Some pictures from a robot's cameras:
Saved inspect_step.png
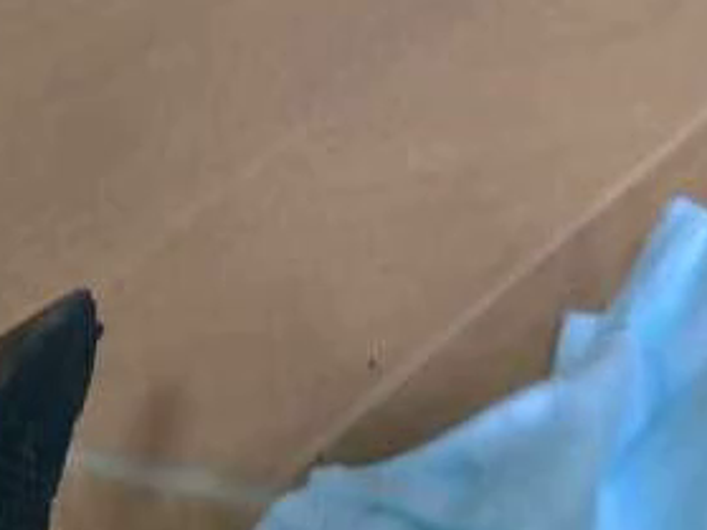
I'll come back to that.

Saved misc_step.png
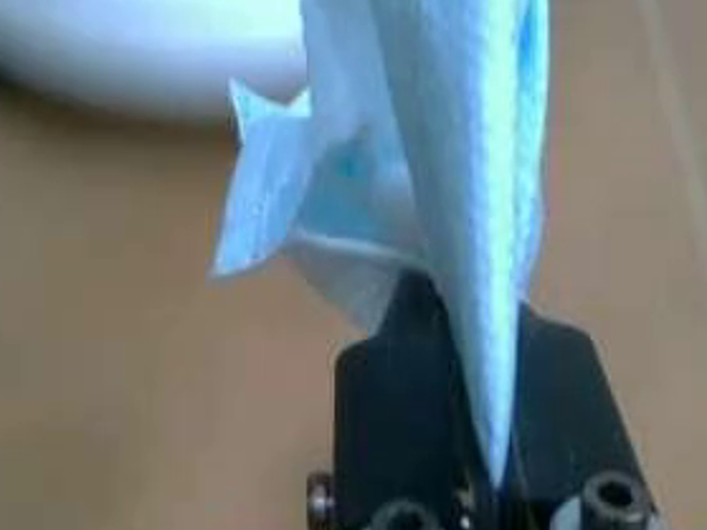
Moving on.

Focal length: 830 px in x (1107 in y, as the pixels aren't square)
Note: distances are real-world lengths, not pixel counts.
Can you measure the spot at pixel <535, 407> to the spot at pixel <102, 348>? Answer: 293 mm
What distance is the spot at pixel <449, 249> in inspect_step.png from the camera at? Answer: 190 mm
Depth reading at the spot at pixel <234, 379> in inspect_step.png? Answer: 175 mm
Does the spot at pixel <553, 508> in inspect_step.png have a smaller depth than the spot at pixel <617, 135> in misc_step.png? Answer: yes
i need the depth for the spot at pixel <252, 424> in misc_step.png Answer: 345 mm
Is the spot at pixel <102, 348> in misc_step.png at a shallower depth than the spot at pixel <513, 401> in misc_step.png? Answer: no
